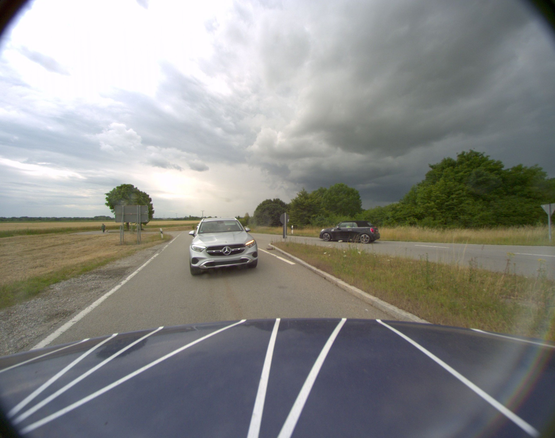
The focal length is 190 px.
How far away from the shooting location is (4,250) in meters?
12.3

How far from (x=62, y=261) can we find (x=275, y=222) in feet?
122

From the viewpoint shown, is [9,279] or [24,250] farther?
[24,250]

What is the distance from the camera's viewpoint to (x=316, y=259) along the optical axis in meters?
6.80

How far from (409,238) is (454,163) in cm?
1900

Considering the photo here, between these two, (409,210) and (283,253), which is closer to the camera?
(283,253)

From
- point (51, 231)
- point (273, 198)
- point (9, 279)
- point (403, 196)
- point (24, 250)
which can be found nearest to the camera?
point (9, 279)

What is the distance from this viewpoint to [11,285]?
573cm

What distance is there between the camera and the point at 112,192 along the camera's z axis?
32185mm

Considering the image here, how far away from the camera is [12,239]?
62.8 feet

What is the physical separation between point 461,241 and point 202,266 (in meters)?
16.9

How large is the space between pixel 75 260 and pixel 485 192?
3686 cm

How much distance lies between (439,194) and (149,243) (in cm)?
2968

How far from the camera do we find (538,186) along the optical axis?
67.3ft

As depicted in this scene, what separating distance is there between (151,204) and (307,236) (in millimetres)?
38801

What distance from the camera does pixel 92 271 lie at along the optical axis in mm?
6714

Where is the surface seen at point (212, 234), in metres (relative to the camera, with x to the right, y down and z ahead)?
(-2.39, 0.50, 7.11)

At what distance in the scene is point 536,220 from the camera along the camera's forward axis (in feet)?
61.9

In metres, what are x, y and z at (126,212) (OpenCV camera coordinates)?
(-11.34, -0.61, 14.51)

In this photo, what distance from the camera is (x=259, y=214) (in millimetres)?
46848

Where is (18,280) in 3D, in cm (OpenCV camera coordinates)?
(-838, 190, 627)

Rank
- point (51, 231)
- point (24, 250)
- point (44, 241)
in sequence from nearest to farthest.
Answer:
point (24, 250) < point (44, 241) < point (51, 231)

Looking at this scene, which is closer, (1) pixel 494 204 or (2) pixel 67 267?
(2) pixel 67 267
